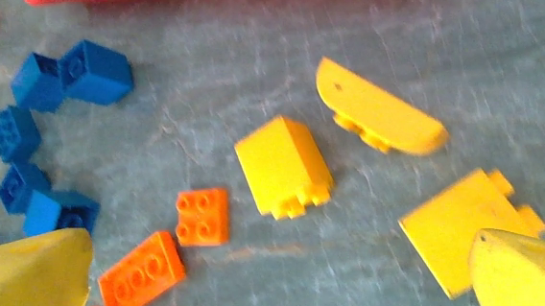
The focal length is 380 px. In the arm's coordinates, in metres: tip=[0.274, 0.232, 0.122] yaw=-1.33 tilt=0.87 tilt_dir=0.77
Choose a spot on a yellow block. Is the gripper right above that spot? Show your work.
Yellow block: at (441, 229)
Where the gripper would land: (392, 229)
Gap right in the image ≈ 0.026 m
Gap up in the image ≈ 0.002 m
Image right, in the arm's axes = (cos(yaw), sin(yaw)) = (cos(-1.33), sin(-1.33)) = (0.238, -0.971)
Image up, in the arm's axes = (-sin(yaw), cos(yaw)) = (0.971, 0.238)
Move = gap right * image right + gap up * image up = 0.026 * (0.238, -0.971) + 0.002 * (0.971, 0.238) = (0.008, -0.025) m
Goal = tip + move = (0.274, 0.232) + (0.008, -0.025) = (0.282, 0.207) m
Length of the move = sqrt(0.008^2 + (-0.025)^2) = 0.026 m
Lined up (within 0.02 m)? 0.026 >= 0.02, so no
